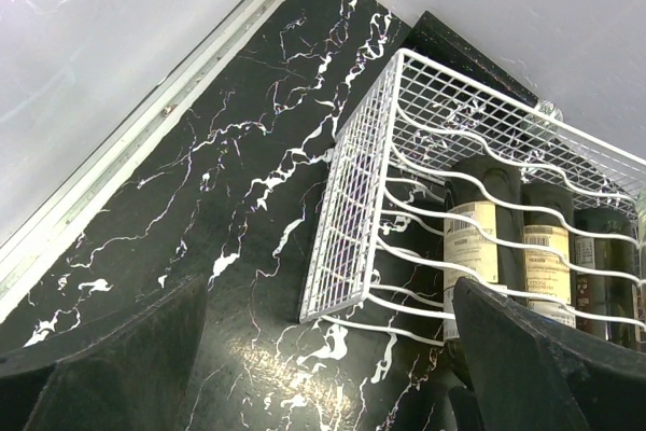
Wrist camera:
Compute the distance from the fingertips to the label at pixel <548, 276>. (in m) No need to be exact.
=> ~0.32m
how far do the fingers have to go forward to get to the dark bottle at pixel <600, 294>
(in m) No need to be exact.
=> ~0.13m
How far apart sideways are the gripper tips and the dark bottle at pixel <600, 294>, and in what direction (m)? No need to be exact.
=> right 0.26m
